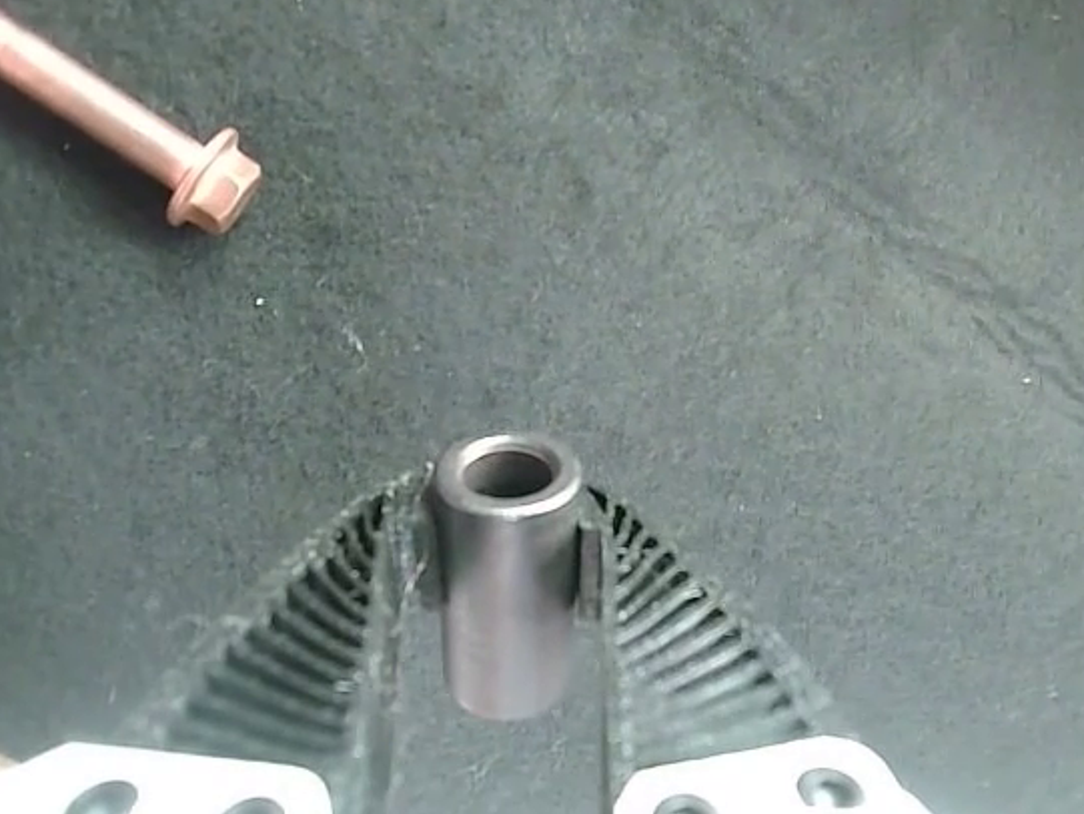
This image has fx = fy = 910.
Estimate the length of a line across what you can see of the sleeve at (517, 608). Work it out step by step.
True size: about 4.1 cm
Endpoints: (513, 435), (521, 718)
Apparent size = sqrt((521 - 513)^2 + (718 - 435)^2) = 283 px
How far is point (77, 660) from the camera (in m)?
0.173
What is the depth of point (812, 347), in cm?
23.9
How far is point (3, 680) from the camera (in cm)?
16.9
